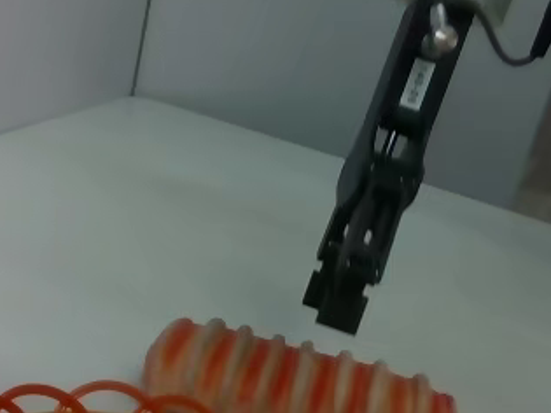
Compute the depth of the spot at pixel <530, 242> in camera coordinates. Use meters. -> 0.800
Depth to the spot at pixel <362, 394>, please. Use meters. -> 0.450
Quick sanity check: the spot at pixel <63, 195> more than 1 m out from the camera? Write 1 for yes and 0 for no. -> 0
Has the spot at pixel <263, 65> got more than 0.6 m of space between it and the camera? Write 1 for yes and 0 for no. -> 1
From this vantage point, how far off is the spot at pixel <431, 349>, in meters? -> 0.590
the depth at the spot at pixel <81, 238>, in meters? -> 0.626
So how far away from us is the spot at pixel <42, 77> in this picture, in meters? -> 0.802
